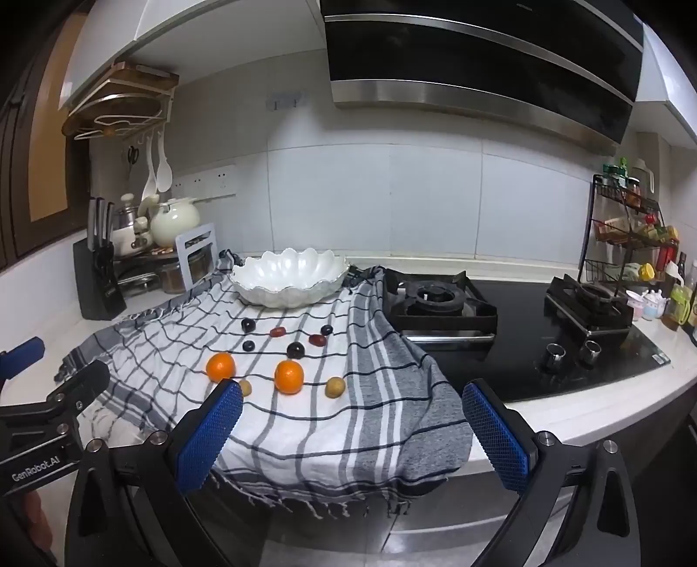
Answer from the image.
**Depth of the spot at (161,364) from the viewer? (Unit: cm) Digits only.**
37.3

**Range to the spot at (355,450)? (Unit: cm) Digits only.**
25.8

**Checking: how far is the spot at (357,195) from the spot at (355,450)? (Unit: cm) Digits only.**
61.1

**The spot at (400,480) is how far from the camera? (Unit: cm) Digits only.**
24.1

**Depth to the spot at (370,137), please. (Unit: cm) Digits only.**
60.7

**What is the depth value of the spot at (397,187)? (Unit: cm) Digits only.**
66.2

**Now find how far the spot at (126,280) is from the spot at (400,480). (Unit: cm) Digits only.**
83.7

